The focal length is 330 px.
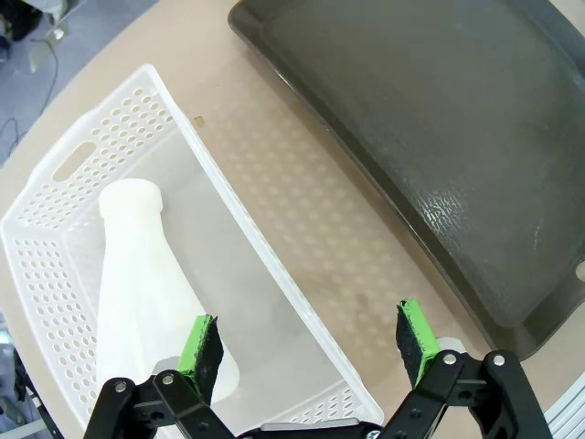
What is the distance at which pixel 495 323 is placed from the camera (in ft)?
0.71

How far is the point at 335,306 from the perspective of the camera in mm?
245

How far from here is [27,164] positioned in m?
0.32

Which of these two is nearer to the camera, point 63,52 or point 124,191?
point 124,191

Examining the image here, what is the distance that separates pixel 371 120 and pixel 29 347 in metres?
0.45

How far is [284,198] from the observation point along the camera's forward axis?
0.26 metres

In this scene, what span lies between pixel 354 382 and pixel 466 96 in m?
0.24

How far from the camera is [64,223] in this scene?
11.11 inches

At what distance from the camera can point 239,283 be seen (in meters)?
0.26

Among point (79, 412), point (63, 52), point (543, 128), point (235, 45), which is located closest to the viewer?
point (79, 412)

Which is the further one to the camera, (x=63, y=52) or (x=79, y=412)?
(x=63, y=52)

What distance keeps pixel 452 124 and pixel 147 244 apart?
252mm

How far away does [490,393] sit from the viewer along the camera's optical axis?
0.08 meters

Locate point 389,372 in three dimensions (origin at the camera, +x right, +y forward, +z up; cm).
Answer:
(7.5, 23.2, -11.5)

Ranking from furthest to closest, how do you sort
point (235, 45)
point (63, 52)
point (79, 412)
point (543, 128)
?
point (63, 52), point (235, 45), point (543, 128), point (79, 412)

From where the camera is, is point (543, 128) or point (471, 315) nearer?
point (471, 315)

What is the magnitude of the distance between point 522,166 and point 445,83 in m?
0.10

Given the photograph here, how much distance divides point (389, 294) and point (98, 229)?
0.27 m

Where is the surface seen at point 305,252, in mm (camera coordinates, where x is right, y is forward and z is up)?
(10, 253, -22)

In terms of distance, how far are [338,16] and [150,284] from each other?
0.918 feet

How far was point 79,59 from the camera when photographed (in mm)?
1454

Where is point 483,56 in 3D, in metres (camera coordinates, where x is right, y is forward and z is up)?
(0.174, 0.240, 0.153)

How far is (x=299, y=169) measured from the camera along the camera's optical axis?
261mm
